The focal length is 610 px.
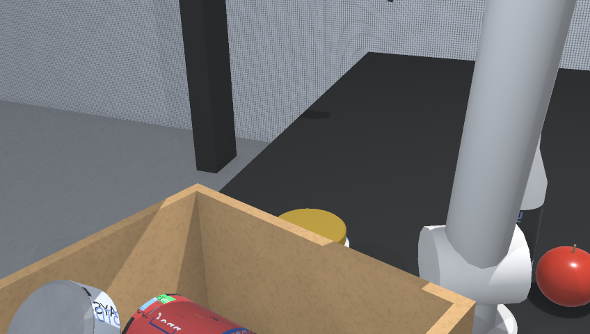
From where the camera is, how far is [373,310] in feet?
1.62

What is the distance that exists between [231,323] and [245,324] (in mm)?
208

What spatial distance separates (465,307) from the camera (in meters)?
0.43

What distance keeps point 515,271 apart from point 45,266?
1.348 feet

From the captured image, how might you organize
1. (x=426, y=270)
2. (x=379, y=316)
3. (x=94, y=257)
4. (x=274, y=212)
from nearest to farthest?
1. (x=379, y=316)
2. (x=94, y=257)
3. (x=426, y=270)
4. (x=274, y=212)

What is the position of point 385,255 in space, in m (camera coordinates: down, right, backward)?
(0.115, 0.117, -0.786)

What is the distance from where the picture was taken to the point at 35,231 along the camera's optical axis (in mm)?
2570

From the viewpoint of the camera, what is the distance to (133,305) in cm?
57.5

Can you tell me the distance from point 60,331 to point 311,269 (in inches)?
8.22

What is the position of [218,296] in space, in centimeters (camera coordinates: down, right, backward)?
(13.6, -8.1, -64.1)

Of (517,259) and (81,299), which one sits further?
(517,259)

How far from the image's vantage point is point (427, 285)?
0.46m

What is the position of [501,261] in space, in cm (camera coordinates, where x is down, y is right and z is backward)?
(8.7, 19.1, -56.0)

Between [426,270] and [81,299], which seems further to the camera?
[426,270]

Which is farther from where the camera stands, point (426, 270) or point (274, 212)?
point (274, 212)

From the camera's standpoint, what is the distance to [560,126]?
3.794 ft

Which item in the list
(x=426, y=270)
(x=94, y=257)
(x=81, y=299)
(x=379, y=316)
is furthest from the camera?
(x=426, y=270)

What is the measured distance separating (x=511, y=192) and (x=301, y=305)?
20.9 centimetres

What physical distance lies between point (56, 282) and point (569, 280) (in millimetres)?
519

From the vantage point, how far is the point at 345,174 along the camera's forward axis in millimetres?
998

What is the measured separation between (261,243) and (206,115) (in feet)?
7.83

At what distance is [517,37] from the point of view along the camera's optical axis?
0.43m

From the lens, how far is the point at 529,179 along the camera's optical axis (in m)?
0.65
